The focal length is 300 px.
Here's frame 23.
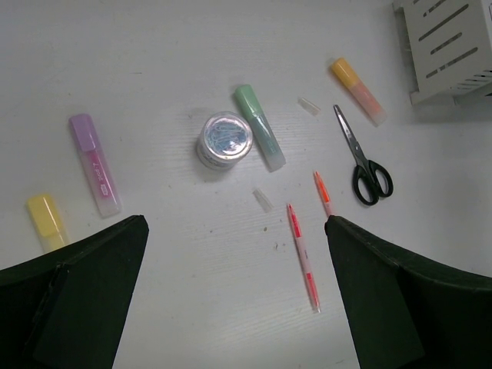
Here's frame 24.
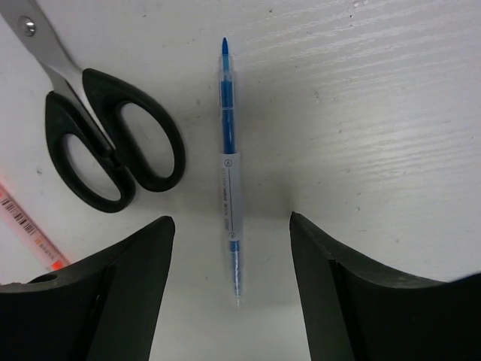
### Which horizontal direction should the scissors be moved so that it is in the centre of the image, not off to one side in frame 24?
right

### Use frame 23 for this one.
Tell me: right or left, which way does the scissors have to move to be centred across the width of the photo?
left

